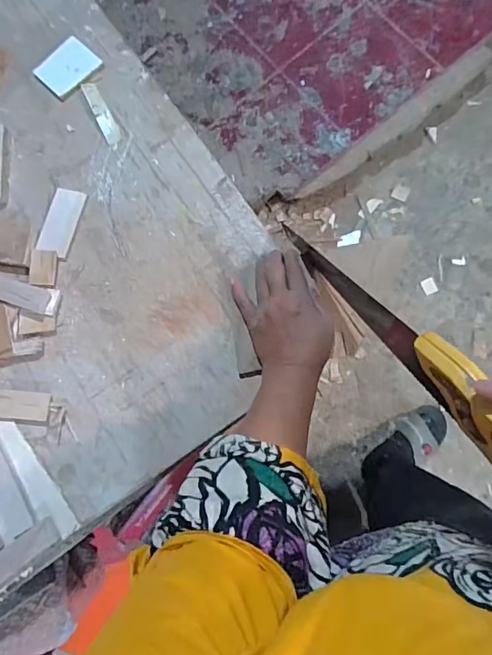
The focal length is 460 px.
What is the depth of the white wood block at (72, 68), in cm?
61.4
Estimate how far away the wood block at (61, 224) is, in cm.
57.0
